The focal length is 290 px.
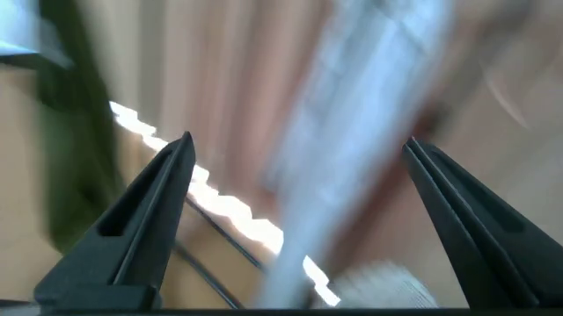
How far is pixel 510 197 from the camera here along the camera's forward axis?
0.677 metres

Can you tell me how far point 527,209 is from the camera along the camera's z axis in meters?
0.673
